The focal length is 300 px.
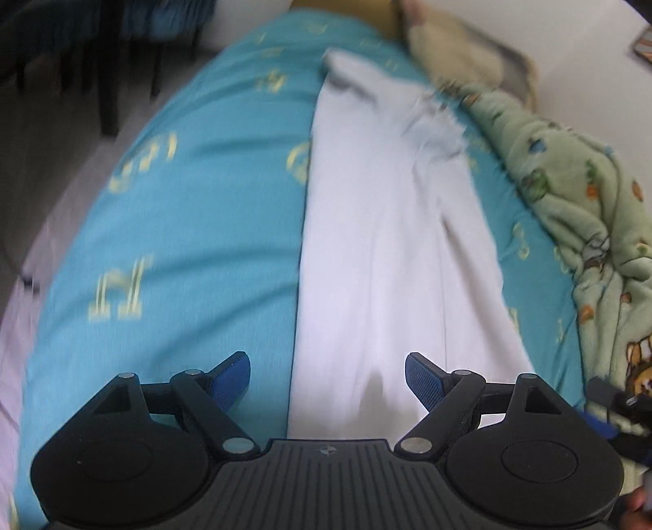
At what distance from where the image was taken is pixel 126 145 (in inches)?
26.98

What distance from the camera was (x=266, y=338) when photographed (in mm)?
196

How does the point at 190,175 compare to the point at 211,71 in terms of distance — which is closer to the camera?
the point at 190,175

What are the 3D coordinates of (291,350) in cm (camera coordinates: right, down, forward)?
(-2.5, 4.3, 19.9)

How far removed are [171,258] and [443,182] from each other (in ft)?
1.11

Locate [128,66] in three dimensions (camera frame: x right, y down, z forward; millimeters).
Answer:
(-863, -942, 829)

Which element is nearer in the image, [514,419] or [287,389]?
[514,419]

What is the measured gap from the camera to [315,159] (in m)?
0.29

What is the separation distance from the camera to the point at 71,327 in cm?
14.5

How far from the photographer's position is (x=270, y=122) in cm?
30.4

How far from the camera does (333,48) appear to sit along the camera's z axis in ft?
1.70

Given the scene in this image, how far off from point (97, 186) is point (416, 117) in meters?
0.76

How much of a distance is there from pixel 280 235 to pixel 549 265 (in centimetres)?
56.1

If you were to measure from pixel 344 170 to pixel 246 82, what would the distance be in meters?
0.20

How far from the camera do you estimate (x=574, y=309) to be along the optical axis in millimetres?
476

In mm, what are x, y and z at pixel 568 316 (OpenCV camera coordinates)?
(464, 62, 450)

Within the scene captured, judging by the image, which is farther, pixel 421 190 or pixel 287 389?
pixel 421 190

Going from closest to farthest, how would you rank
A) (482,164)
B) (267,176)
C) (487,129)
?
1. (267,176)
2. (482,164)
3. (487,129)

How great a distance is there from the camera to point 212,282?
0.20 metres

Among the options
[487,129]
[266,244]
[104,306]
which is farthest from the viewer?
[487,129]

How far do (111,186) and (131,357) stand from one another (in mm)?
170

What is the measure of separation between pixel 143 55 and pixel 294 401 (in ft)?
5.15

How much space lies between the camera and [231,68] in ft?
1.14
